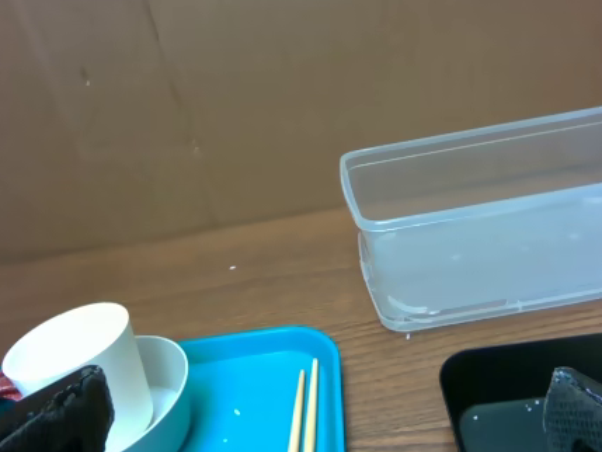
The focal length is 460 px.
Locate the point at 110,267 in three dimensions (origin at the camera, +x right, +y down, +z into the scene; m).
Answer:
(-0.249, 0.054, 0.610)

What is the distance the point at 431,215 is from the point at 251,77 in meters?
0.33

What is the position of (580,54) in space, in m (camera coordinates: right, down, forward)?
(0.347, -0.213, 0.541)

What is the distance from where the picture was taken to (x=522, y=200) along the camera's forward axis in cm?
32.4

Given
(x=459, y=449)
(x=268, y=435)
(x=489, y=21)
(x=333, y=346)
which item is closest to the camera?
(x=459, y=449)

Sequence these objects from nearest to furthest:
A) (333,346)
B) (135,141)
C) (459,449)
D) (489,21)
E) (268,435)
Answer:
(459,449)
(268,435)
(333,346)
(489,21)
(135,141)

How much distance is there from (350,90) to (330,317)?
0.30m

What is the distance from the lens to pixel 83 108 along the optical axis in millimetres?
583

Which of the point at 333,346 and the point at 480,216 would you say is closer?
the point at 480,216

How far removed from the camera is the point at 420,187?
1.621 feet

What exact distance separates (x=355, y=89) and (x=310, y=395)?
38.4 centimetres

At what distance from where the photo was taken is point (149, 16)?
0.53 meters

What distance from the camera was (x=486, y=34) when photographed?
0.53 m

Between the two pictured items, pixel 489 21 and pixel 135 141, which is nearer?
pixel 489 21

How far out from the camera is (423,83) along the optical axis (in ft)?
1.84

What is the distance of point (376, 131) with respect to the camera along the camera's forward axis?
1.937 feet

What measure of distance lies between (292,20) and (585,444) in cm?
53.7

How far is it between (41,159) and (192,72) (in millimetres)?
238

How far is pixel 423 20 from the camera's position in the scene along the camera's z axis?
529mm

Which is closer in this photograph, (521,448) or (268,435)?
(521,448)

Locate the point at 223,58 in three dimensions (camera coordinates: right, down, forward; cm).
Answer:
(-9.2, -20.2, 55.3)

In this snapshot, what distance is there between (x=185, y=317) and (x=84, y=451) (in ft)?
1.27

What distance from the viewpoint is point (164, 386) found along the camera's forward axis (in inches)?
14.02
